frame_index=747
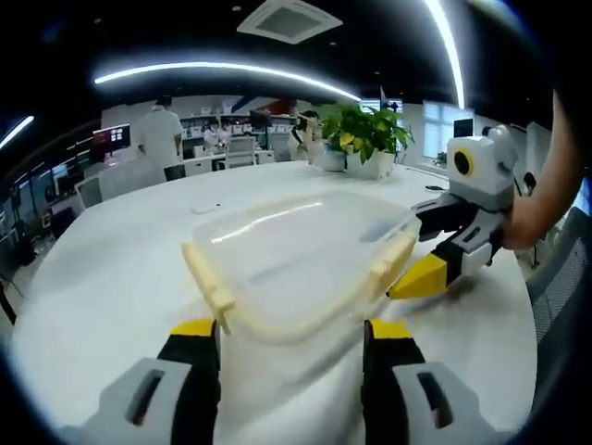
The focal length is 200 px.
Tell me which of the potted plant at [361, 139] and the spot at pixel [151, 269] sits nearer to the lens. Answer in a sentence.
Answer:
Depth-wise, of the potted plant at [361, 139] and the spot at pixel [151, 269], the nearer is the spot at pixel [151, 269].
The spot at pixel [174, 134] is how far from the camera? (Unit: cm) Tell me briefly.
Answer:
The spot at pixel [174, 134] sits 179.9 cm from the camera.
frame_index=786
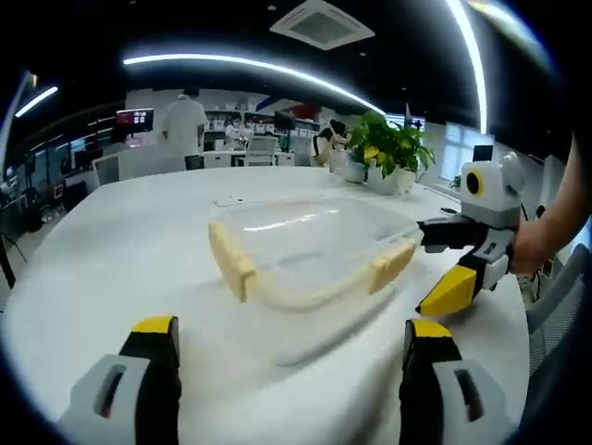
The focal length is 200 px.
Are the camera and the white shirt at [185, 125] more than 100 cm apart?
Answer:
yes
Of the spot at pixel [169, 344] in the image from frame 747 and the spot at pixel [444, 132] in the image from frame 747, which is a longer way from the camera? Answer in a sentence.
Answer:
Depth comparison of the spot at pixel [169, 344] in the image from frame 747 and the spot at pixel [444, 132] in the image from frame 747: the farther is the spot at pixel [444, 132] in the image from frame 747.
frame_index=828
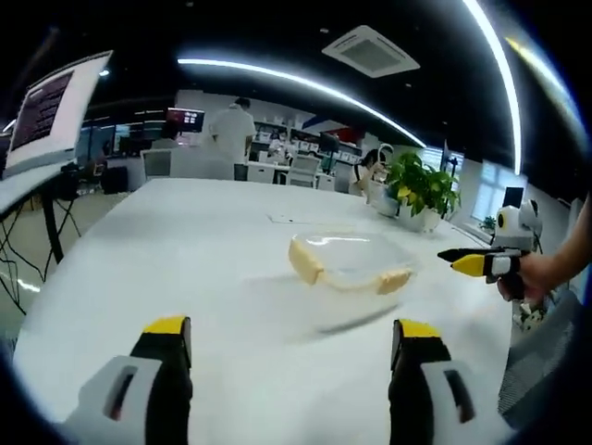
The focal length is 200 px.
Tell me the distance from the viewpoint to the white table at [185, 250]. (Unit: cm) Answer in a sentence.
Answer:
From the viewpoint of this photo, the white table at [185, 250] is 28.6 cm away.
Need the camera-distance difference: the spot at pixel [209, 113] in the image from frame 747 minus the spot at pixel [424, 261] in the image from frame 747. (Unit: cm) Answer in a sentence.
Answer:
The range offset of the spot at pixel [209, 113] in the image from frame 747 beyond the spot at pixel [424, 261] in the image from frame 747 is 423.3 cm.
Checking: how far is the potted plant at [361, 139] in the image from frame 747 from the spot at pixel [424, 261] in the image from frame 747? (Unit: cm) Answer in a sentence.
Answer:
The spot at pixel [424, 261] in the image from frame 747 lies at a distance from the potted plant at [361, 139] in the image from frame 747 of about 60.1 cm.
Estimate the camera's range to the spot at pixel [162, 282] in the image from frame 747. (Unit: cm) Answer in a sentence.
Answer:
The spot at pixel [162, 282] in the image from frame 747 has a depth from the camera of 17.4 cm.
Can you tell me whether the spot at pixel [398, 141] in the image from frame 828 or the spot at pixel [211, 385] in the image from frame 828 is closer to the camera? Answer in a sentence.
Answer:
From the camera's viewpoint, the closer of the spot at pixel [398, 141] in the image from frame 828 and the spot at pixel [211, 385] in the image from frame 828 is the spot at pixel [211, 385] in the image from frame 828.
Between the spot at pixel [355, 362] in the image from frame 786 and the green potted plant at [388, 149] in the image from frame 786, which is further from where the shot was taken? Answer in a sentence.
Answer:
Checking the green potted plant at [388, 149] in the image from frame 786 against the spot at pixel [355, 362] in the image from frame 786, the farther from the camera turns out to be the green potted plant at [388, 149] in the image from frame 786.
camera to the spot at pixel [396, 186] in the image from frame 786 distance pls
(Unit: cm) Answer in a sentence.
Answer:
The camera sees the spot at pixel [396, 186] in the image from frame 786 at a depth of 65.3 cm.
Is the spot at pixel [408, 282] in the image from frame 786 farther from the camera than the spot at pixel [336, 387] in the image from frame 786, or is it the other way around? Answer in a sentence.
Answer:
Depth comparison of the spot at pixel [408, 282] in the image from frame 786 and the spot at pixel [336, 387] in the image from frame 786: the farther is the spot at pixel [408, 282] in the image from frame 786.
